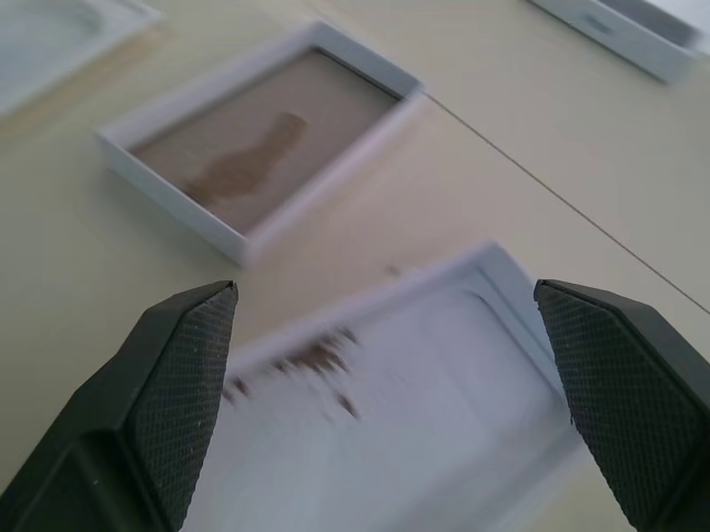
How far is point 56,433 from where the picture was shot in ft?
0.18

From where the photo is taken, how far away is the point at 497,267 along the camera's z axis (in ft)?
0.74

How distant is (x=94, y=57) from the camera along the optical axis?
0.875 ft

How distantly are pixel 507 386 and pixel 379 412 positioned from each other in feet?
0.21

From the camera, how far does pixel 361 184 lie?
26.1 cm

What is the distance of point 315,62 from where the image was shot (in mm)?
317

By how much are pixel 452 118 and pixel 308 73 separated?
10.8cm

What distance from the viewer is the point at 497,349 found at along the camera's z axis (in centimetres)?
21.5

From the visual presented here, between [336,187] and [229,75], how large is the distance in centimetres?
10.3

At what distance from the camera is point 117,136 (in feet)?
0.74

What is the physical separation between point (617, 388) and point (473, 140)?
268 mm

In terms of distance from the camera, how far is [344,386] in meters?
0.19

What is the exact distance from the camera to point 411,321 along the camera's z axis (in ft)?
0.71

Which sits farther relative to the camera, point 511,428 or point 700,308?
point 700,308

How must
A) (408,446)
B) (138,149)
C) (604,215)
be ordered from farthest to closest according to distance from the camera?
1. (604,215)
2. (138,149)
3. (408,446)

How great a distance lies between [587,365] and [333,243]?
0.16m

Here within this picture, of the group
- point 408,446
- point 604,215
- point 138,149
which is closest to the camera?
point 408,446

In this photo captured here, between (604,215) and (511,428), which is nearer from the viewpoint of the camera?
(511,428)

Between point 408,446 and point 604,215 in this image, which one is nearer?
point 408,446

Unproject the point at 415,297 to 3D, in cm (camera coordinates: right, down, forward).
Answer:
(3.4, 1.6, 22.5)

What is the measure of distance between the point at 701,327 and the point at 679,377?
0.26 m

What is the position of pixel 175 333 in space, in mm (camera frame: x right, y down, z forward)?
(-28, 11, 70)

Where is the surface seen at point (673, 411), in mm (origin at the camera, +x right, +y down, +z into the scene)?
(45, 20, 60)
